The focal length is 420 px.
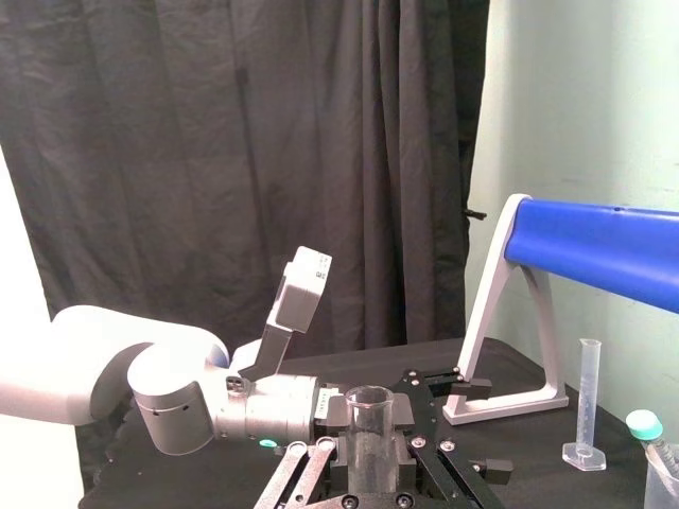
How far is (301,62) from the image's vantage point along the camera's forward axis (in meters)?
1.075

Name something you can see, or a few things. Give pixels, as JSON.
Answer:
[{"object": "test tube", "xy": [368, 419]}]

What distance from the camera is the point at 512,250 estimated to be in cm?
46.4

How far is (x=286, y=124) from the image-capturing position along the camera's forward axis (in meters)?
1.110

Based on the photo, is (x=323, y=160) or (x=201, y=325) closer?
(x=323, y=160)

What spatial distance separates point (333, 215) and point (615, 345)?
705mm

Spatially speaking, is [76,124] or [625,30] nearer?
[625,30]

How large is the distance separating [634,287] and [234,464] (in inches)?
16.70

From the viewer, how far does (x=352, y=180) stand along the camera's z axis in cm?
105.8

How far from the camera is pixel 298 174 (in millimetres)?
1127

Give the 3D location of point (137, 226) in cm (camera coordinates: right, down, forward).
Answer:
(-57.9, -9.8, 116.8)

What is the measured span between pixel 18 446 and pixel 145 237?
2.156 ft

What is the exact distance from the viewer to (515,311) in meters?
1.157

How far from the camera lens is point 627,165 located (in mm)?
765

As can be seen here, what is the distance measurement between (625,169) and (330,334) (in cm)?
80.6

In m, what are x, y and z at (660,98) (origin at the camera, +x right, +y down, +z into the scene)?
(0.529, -0.273, 0.692)

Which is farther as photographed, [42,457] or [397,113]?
[42,457]

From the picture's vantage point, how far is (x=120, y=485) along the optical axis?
1.432 feet
